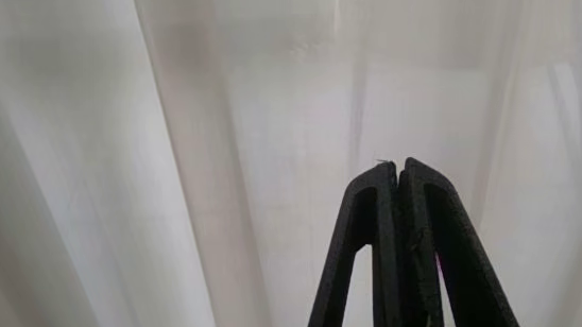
### In this photo, does the curtains @ x=85, y=200 lie less than 300 mm from the point the shot was taken from? Answer in JSON.
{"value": false}

### Give me the depth of the surface at x=575, y=269. Measure in millimeters. Answer in JSON.
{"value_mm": 685}

### Distance of the surface at x=474, y=58 from the lens? Measure in millimeters. Answer in JSON.
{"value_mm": 550}

